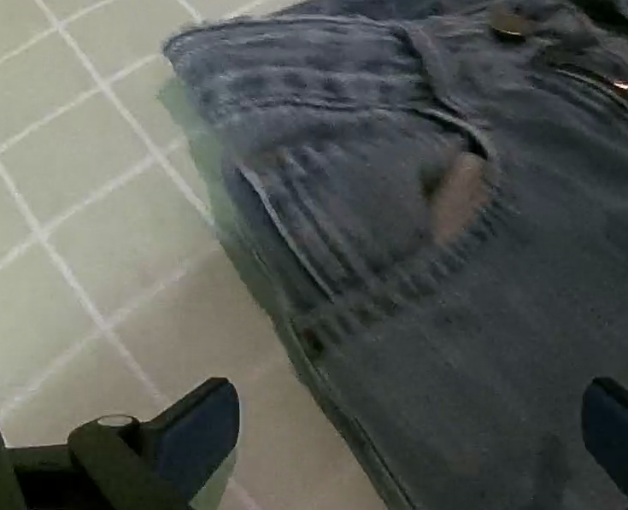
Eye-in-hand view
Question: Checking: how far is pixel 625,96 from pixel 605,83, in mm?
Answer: Around 10 mm.

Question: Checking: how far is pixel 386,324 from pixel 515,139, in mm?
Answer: Around 80 mm.

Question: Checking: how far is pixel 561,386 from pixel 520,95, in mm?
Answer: Around 103 mm.

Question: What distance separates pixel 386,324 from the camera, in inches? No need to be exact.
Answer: 6 in.

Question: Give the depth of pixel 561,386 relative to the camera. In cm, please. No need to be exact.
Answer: 17 cm or so.

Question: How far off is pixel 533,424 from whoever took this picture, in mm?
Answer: I'd estimate 166 mm.

